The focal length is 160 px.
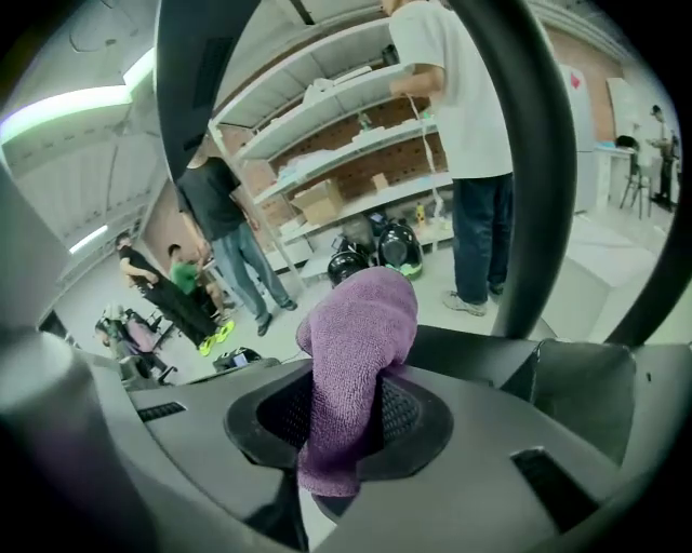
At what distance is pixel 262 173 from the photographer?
1.69 m

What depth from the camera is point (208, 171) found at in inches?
33.83

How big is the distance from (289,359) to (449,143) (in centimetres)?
142.3

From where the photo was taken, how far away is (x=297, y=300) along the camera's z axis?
1639 mm

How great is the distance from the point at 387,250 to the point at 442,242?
2.334 feet

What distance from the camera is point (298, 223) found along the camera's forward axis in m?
1.43

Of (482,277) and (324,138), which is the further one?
(324,138)

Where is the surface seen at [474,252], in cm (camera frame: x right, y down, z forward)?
(55.6, -11.0, 57.6)

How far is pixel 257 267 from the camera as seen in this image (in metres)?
1.32

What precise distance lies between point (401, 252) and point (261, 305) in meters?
1.26

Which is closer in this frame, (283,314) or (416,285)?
(416,285)

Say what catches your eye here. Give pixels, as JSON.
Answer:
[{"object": "dark grey base plate", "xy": [584, 378]}, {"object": "purple cloth", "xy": [355, 367]}]

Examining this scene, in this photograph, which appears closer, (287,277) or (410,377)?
(410,377)

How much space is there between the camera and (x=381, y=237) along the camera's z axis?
46.64 inches

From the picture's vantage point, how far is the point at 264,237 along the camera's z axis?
227.5 centimetres

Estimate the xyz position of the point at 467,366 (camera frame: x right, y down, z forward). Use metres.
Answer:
(0.129, 0.091, 0.132)

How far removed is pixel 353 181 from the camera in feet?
5.40

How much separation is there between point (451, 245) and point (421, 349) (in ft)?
4.91
